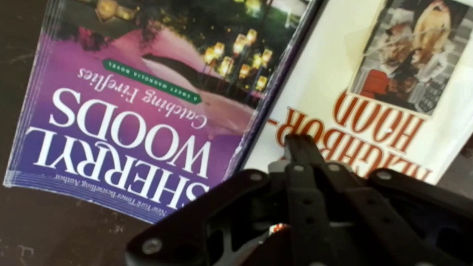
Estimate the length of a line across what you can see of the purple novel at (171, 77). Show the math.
Real size ≈ 13.5 cm
Edges: (38, 45), (266, 101)
Apparent size = √((266 − 38)² + (101 − 45)²) = 235 px
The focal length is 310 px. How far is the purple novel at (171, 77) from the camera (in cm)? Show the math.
Depth = focal length × real size ÷ apparent size = 310 × 13.5 ÷ 235 = 17.8 cm
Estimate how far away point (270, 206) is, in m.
0.123
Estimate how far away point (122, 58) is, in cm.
17.5
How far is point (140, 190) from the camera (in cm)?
19.9
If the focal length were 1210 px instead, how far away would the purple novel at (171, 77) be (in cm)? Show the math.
Depth = focal length × real size ÷ apparent size = 1210 × 13.5 ÷ 235 = 69.5 cm
